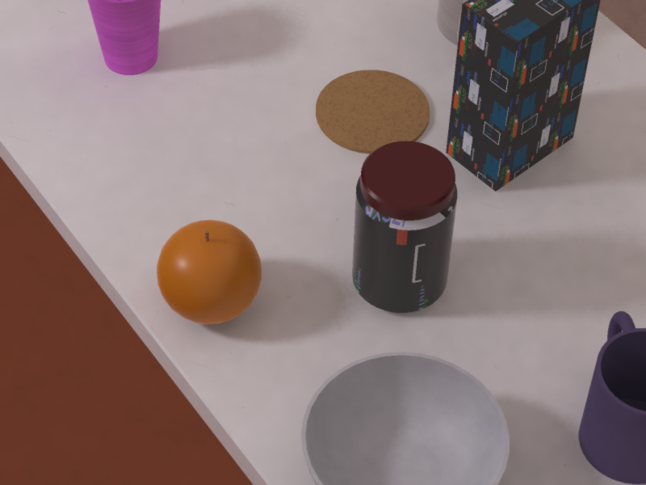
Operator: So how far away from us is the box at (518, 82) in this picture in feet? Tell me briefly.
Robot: 3.9 feet.
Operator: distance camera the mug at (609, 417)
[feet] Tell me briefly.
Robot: Roughly 3.5 feet.
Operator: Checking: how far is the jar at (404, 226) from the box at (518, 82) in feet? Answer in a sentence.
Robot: The distance is about 0.5 feet.
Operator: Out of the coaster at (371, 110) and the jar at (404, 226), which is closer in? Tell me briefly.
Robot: The jar, by the look of it.
